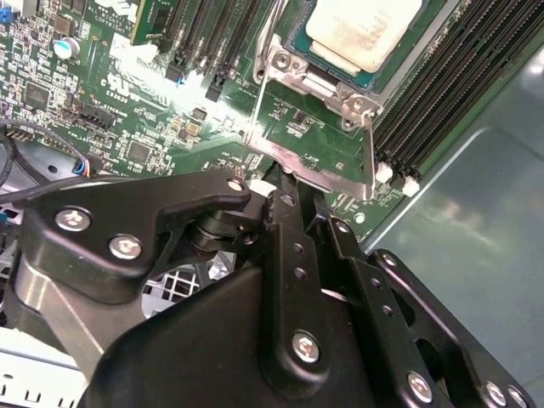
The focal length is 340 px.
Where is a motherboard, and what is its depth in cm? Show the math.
Position in the image: (352, 93)
Opposite edges: (25, 120), (470, 120)
Span in the image = 470 − 25 = 445 px
True span ≈ 25.2 cm
Depth = focal length × true span / span in the image = 340 × 25.2 / 445 = 19.3 cm
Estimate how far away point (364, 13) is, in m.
0.15
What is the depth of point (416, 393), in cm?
6.3
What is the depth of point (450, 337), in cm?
9.3
